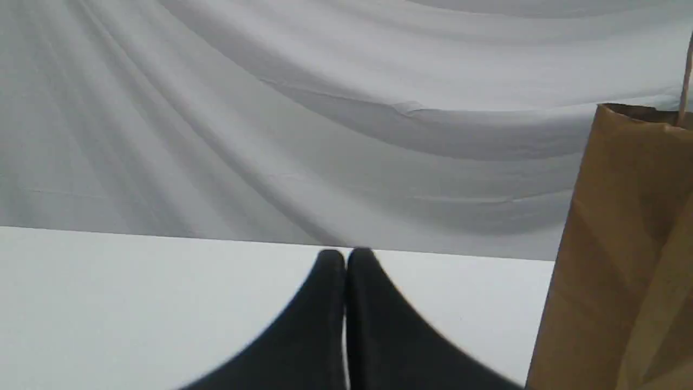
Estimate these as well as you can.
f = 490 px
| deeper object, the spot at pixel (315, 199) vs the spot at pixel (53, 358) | spot at pixel (315, 199) |
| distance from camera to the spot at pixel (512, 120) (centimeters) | 117.9 |
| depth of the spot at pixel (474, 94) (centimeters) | 115.9 |
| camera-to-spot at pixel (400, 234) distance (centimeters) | 132.8 |
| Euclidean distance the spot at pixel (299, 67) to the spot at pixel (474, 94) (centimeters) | 41.7 |
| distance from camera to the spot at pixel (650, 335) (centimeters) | 29.3 |
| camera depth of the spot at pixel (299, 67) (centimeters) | 112.4 |
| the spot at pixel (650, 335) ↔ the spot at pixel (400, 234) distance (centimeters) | 103.9 |
